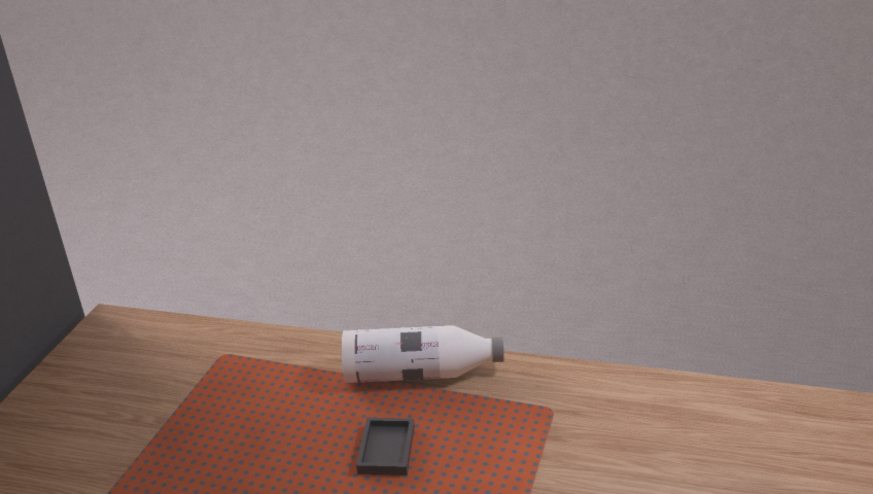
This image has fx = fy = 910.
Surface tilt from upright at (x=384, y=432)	90°
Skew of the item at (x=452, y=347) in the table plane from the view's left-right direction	1°
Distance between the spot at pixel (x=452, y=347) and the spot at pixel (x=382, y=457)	6.0 inches
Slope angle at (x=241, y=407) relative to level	0°
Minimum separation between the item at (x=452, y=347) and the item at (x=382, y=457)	2.3 inches
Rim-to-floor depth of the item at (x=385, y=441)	0.3 inches
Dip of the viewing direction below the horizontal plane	31°
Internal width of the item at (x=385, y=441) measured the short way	1.7 inches
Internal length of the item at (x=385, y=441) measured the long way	2.5 inches
